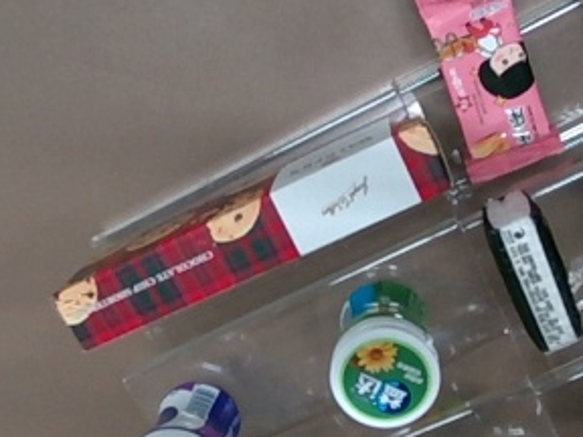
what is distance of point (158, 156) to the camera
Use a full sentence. Point (158, 156) appears at a camera distance of 55 centimetres.
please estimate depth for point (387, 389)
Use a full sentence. From the viewpoint of this photo, point (387, 389) is 38 centimetres away.
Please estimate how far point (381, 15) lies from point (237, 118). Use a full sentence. The straight-line distance between point (381, 15) and point (237, 118) is 12 centimetres.
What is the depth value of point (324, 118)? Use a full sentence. From the lens, point (324, 118) is about 53 centimetres away.
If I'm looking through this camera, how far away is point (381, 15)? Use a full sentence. The distance from the camera to point (381, 15) is 51 centimetres.
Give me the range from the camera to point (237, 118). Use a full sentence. The picture puts point (237, 118) at a depth of 53 centimetres.
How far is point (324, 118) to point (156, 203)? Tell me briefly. Straight-line distance, point (324, 118) to point (156, 203): 13 centimetres.
